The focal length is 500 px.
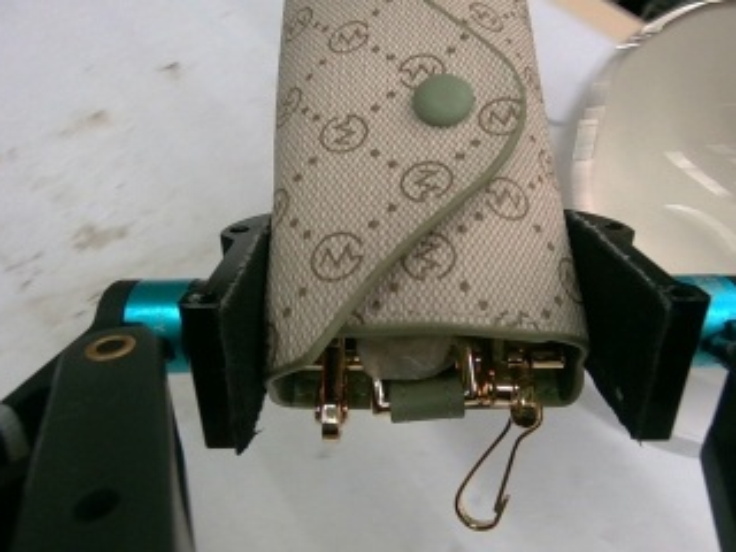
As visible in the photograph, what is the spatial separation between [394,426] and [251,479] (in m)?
0.053

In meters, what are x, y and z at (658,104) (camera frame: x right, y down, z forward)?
(0.105, -0.062, 0.176)

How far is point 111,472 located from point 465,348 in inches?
2.30

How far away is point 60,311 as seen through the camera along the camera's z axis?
199mm

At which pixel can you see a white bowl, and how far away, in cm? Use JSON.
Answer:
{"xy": [725, 162], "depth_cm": 18.5}

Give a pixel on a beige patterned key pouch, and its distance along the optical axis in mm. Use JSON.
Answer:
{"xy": [417, 194], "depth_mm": 88}

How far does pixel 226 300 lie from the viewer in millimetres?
76

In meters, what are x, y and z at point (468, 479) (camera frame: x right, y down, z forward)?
(0.035, 0.072, 0.175)

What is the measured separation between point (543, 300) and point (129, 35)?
302 millimetres

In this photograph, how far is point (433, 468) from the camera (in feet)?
0.583

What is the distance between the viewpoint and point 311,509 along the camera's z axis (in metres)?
0.168

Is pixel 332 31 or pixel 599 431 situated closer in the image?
pixel 332 31

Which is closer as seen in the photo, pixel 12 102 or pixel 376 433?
pixel 376 433

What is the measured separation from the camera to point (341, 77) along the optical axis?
0.324 feet

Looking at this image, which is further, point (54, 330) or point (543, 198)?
point (54, 330)

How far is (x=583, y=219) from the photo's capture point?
9.6cm

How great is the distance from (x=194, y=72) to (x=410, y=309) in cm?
25.1

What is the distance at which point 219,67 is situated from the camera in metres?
0.282

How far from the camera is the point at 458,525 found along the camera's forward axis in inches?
6.64
